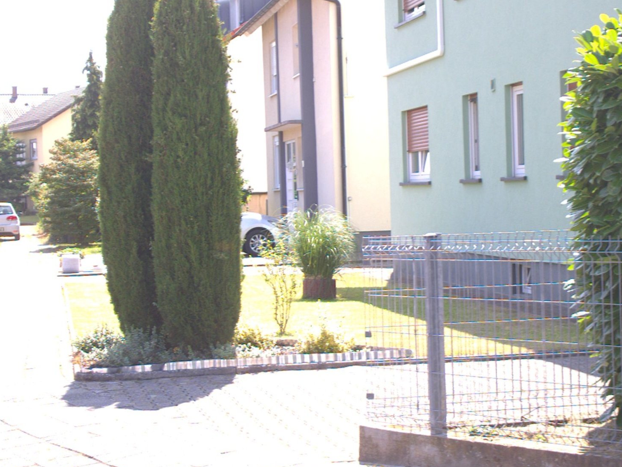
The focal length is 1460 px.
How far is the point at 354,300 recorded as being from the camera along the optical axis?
20714 mm

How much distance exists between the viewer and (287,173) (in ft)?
141

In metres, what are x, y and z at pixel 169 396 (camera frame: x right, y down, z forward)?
(-1.10, 1.25, 11.29)

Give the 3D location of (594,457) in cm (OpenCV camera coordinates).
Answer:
(144, 113, 745)

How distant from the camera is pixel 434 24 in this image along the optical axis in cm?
2407

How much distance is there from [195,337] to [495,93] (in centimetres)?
962

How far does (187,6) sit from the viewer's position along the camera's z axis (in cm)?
1246

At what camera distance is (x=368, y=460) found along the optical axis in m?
8.52

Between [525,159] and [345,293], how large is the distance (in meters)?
3.14

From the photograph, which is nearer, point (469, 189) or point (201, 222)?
point (201, 222)

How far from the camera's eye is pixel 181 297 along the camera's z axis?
40.7 feet

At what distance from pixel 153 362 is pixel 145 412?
1.88 m

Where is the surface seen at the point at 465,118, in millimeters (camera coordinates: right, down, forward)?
(2371, -1751, 22482)

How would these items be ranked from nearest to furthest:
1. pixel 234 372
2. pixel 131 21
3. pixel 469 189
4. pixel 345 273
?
pixel 234 372 < pixel 131 21 < pixel 345 273 < pixel 469 189

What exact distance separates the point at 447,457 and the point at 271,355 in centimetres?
463

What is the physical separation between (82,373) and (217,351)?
1270 millimetres

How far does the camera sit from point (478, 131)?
21.8 metres

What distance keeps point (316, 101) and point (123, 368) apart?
78.4ft

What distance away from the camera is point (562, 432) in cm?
814

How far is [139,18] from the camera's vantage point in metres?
12.9

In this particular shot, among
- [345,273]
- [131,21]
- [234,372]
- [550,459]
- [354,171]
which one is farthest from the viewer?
[354,171]

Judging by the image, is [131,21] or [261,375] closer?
[261,375]

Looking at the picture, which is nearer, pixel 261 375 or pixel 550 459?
pixel 550 459
